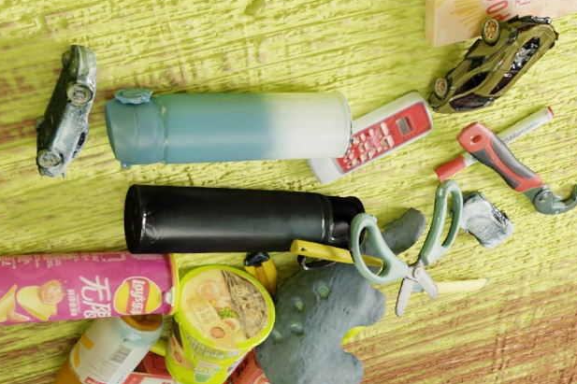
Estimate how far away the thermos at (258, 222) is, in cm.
88.2
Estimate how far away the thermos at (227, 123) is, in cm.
78.1
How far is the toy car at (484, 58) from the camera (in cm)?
83.5
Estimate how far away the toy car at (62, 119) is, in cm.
72.0
